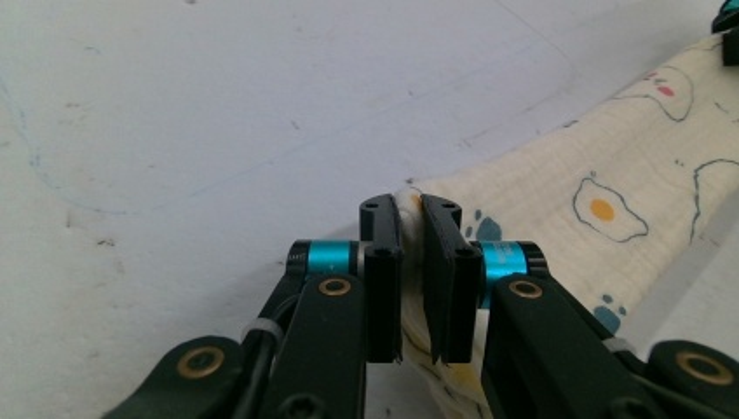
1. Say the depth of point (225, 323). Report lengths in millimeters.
Approximately 119mm
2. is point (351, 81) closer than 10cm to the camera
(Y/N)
N
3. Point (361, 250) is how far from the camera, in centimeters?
Approximately 8.4cm
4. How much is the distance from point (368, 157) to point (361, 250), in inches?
Approximately 3.5in
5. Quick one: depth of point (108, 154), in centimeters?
Approximately 14.2cm
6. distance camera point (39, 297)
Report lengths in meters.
Approximately 0.112m
